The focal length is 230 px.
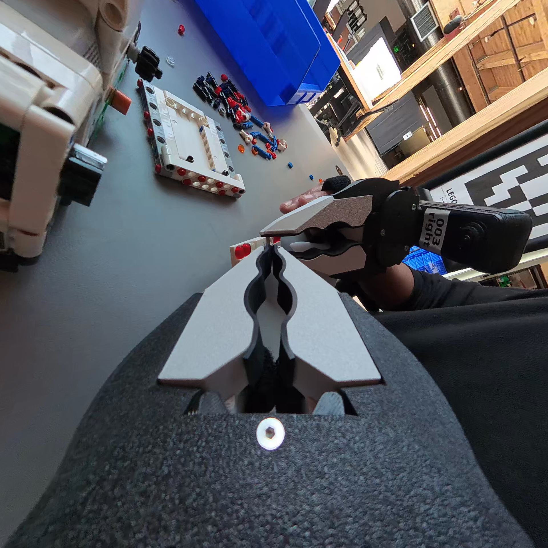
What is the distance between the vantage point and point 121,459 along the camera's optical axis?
4.6 cm

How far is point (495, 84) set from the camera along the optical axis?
4.769 metres

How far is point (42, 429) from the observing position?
0.083 meters

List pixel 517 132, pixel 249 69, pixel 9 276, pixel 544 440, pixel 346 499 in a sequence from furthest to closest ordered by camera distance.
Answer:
1. pixel 517 132
2. pixel 249 69
3. pixel 544 440
4. pixel 9 276
5. pixel 346 499

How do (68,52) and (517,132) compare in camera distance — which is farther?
(517,132)

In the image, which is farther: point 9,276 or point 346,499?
point 9,276

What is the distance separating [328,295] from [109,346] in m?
0.102

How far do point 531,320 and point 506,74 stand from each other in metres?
7.266

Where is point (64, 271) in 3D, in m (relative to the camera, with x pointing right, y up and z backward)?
(-0.095, 0.001, -0.105)

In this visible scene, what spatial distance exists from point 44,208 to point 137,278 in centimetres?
6.3

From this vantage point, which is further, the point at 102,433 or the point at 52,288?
the point at 52,288

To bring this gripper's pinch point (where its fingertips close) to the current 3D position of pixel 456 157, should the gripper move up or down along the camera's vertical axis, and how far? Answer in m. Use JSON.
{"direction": "up", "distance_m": 0.301}

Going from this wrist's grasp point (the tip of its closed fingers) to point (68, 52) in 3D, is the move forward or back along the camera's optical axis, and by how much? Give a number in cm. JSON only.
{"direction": "back", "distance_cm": 8.9}

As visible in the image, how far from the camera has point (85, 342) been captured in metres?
0.101

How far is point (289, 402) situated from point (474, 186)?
0.670 meters

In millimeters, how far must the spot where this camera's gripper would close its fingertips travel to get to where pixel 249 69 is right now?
344

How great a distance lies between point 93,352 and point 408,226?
25.7 centimetres

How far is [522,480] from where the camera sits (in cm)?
16.4

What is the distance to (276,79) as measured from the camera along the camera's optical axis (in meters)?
0.331

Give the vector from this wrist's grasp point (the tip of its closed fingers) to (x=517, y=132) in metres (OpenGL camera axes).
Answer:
(0.590, 0.329, -0.405)

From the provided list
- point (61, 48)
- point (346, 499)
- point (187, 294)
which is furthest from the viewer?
point (187, 294)

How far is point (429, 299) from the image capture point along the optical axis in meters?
0.388

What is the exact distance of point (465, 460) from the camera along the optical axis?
4.9cm

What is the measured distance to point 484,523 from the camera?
41mm

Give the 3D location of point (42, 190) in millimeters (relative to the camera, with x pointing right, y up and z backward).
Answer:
(-64, 23, -64)

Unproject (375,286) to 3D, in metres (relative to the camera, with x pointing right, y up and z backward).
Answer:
(0.163, -0.020, -0.369)

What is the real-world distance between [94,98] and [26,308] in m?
0.083
